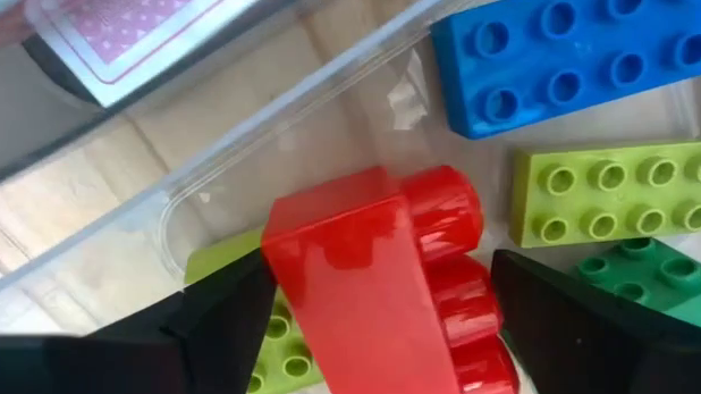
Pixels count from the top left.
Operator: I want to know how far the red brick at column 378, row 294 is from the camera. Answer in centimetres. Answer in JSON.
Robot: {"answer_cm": 9}
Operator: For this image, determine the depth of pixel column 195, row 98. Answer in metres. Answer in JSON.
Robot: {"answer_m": 0.11}
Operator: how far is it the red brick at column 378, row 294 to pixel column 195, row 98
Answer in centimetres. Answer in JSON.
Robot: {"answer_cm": 8}
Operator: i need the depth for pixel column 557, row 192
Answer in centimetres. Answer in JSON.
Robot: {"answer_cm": 11}
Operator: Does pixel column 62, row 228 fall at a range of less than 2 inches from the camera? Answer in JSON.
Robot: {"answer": false}
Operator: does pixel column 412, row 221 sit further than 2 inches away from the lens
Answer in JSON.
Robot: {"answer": true}
